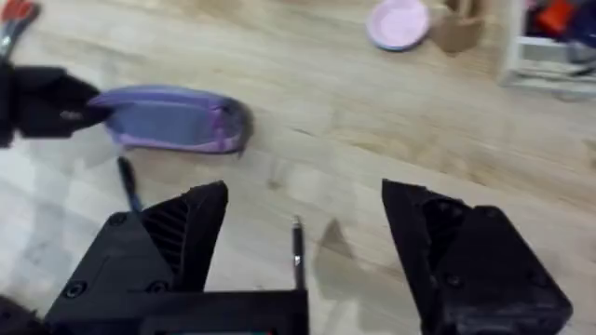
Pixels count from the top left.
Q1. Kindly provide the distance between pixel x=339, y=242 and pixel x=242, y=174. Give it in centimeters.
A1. 16.2 centimeters

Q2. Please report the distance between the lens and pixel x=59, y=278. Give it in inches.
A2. 19.6 inches

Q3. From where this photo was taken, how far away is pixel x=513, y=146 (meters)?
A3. 0.405 meters

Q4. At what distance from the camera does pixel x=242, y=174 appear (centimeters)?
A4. 47.5 centimeters

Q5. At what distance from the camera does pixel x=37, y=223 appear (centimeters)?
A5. 53.0 centimeters

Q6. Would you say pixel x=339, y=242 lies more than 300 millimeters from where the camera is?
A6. Yes

